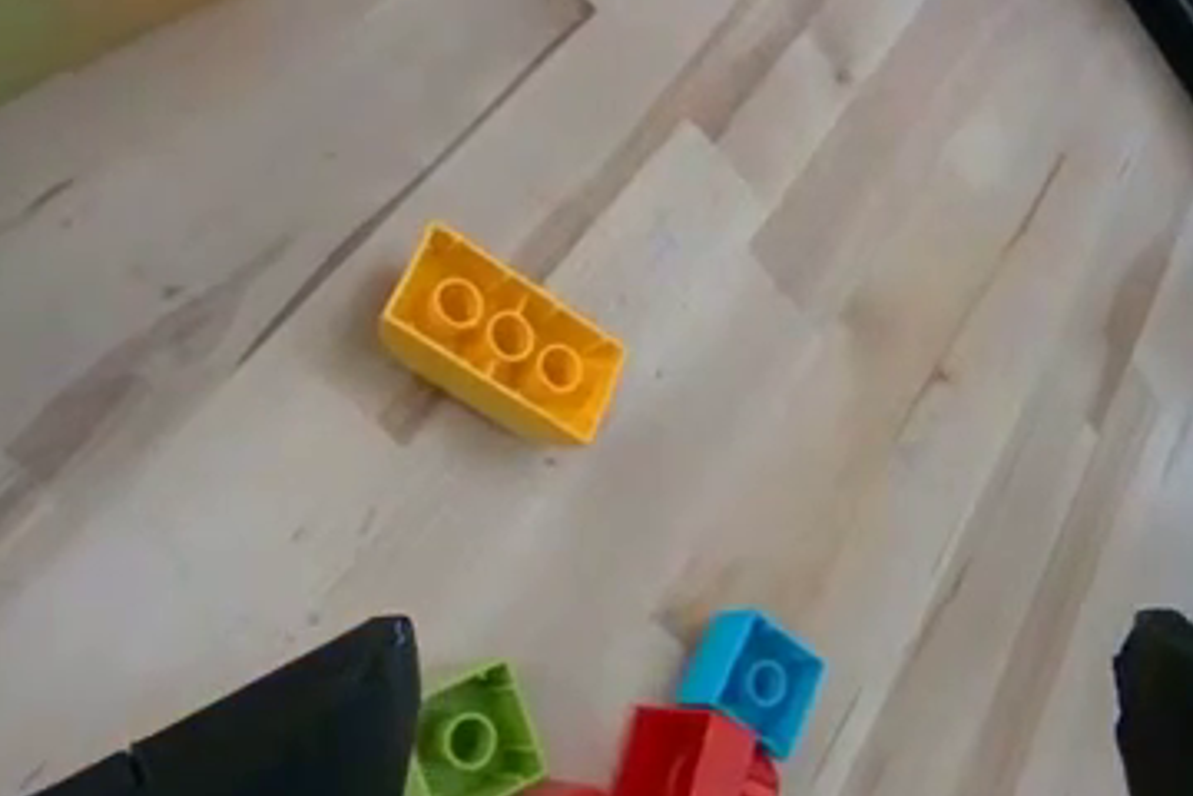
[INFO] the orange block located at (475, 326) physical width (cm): 3.5
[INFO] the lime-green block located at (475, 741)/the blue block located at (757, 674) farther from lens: blue block
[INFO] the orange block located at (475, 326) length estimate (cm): 6.3
